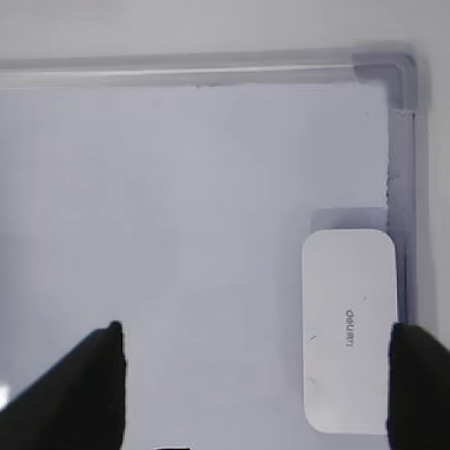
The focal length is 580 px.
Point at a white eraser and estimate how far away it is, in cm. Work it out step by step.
Location: (349, 295)
Edges: (349, 230), (349, 432)
Apparent size = 432 − 230 = 202 px
Physical size ≈ 13.2 cm
Depth = focal length × physical size ÷ apparent size = 580 × 13.2 ÷ 202 = 37.9 cm
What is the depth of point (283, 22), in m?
0.452
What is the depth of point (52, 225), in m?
0.448
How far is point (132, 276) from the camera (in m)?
0.432
